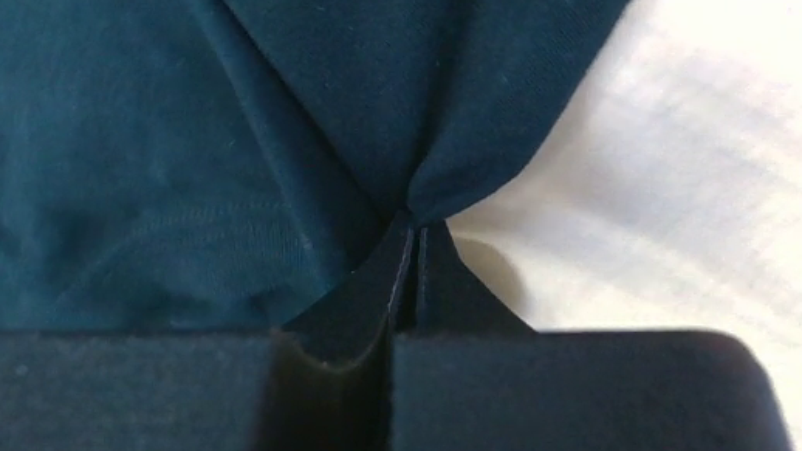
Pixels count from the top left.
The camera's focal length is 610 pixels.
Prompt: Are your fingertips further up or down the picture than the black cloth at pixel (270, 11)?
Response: down

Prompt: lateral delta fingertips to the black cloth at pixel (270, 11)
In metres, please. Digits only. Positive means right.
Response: -0.032

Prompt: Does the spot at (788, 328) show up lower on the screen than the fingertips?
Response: yes

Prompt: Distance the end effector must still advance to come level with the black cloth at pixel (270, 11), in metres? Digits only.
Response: 0.025

